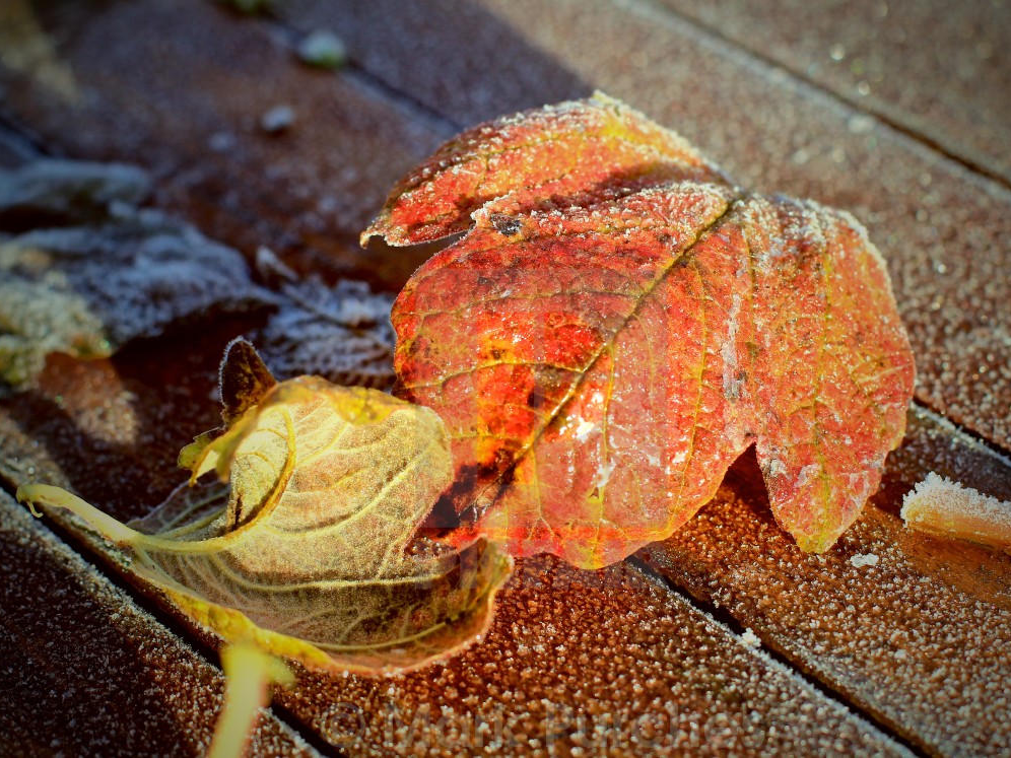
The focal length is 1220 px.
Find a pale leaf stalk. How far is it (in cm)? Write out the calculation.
Location: (119, 528)
Opposite edges: (17, 495), (236, 543)
Span in the image = √((236 − 17)² + (543 − 495)²) = 224 px
Real span ≈ 2.9 cm
Distance from the camera = focal length × real span ÷ span in the image = 1220 × 2.9 ÷ 224 = 15.8 cm
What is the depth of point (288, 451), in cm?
16.0
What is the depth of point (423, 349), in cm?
15.8
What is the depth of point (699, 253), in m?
0.167
